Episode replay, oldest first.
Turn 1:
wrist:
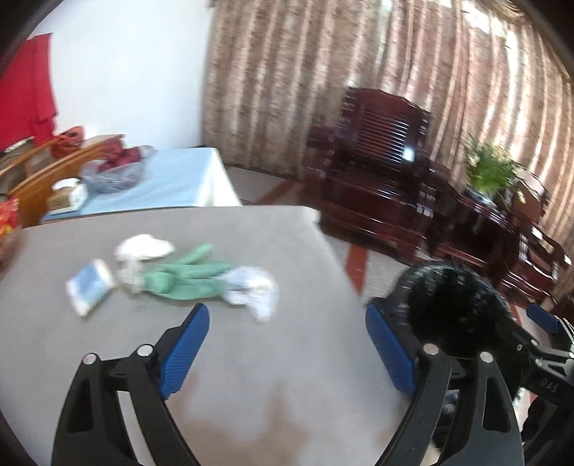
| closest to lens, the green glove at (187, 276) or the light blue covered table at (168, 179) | green glove |
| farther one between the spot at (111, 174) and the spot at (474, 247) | spot at (474, 247) |
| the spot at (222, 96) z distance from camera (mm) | 1882 |
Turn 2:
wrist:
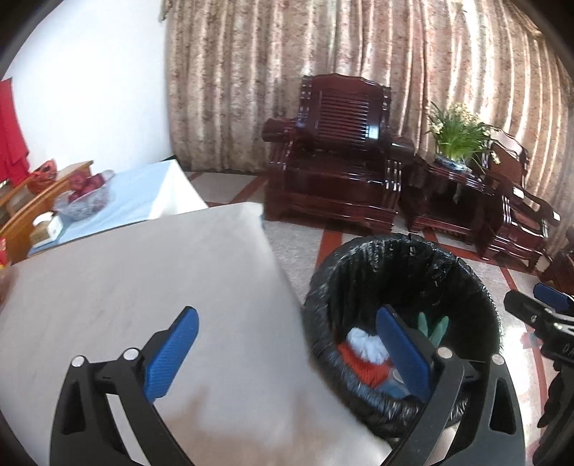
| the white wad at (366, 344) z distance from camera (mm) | 400 |
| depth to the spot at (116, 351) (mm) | 211 |
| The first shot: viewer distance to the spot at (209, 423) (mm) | 153 |
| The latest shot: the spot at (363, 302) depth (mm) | 416 |
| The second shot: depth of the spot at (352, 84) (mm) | 1327 |
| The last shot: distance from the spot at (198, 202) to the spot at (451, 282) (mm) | 1103 |
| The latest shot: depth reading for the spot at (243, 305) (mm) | 300 |
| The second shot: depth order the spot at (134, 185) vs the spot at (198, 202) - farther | spot at (198, 202) |
